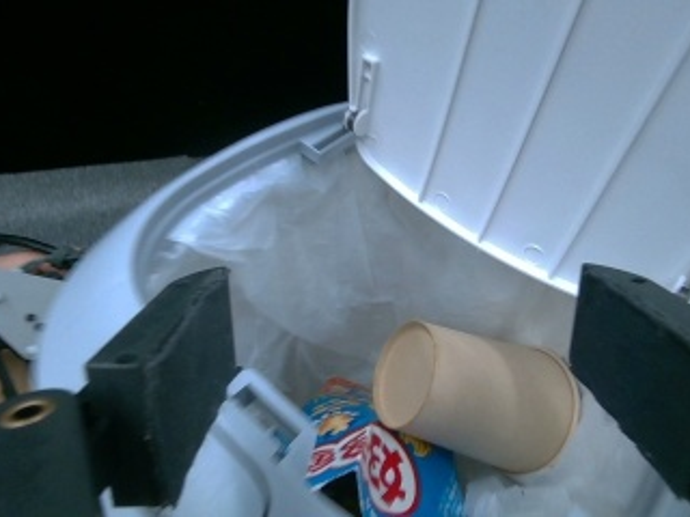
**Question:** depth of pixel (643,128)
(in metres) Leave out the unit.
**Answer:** 0.141

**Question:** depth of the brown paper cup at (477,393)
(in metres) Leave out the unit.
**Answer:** 0.209

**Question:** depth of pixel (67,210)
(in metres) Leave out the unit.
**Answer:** 1.376

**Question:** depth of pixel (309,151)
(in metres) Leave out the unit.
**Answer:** 0.211

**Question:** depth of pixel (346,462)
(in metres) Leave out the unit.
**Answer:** 0.207

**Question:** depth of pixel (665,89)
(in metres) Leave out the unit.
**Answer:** 0.133

